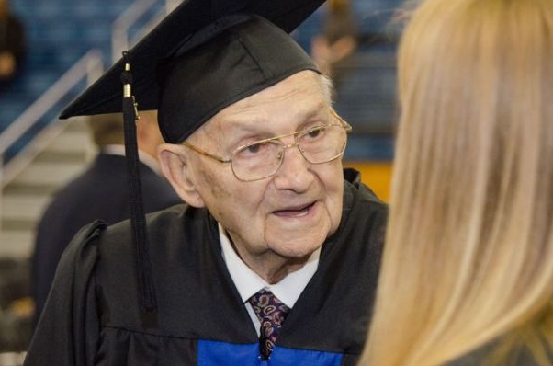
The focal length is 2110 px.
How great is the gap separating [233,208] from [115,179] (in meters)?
2.86

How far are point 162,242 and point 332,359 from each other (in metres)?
0.66

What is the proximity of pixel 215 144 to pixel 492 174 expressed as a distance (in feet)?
6.76

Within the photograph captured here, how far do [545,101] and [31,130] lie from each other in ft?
65.2

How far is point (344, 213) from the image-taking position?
4.72 metres

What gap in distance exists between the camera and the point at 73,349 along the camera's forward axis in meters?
4.58

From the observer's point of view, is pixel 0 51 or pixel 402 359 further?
pixel 0 51

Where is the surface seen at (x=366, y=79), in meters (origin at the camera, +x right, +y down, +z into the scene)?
(0.78, -0.90, 18.42)

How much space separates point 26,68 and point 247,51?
18.9m

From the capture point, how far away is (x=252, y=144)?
4.50 metres

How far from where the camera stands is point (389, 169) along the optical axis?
16467 millimetres

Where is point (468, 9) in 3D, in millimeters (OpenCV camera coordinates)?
(243, -218, 2665)

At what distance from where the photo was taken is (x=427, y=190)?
2705 mm

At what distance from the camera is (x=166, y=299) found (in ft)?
15.2

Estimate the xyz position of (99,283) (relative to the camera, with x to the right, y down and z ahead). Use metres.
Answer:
(-0.39, 0.22, 4.70)

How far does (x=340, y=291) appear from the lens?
4.47 metres

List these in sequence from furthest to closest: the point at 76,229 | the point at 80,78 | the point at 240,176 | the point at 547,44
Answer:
the point at 80,78
the point at 76,229
the point at 240,176
the point at 547,44

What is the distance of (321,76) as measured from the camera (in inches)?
189

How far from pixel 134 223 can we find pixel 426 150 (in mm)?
1980

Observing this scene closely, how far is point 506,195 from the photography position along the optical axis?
259cm

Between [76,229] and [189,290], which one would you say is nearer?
[189,290]

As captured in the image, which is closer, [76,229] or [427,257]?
[427,257]

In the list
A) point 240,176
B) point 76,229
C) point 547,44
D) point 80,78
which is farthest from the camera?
point 80,78
